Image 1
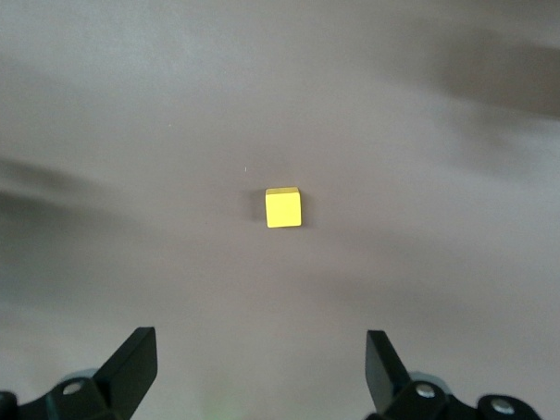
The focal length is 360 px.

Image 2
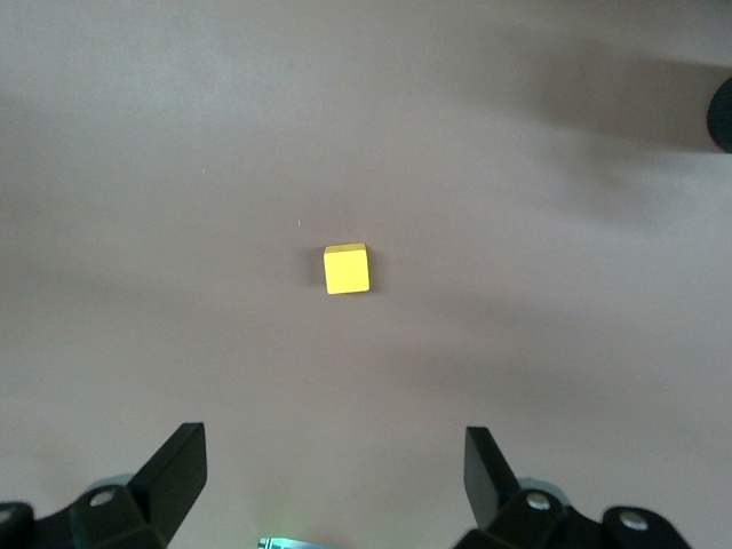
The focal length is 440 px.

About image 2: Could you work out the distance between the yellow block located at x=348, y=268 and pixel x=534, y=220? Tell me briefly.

Just about 242 mm.

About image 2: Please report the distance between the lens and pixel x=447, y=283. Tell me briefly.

Approximately 571 mm.

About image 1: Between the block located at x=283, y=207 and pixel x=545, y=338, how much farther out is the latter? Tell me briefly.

Just about 91 mm.

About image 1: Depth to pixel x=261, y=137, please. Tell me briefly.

About 543 mm from the camera.

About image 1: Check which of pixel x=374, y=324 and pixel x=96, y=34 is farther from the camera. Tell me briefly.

Pixel x=374, y=324 is further.

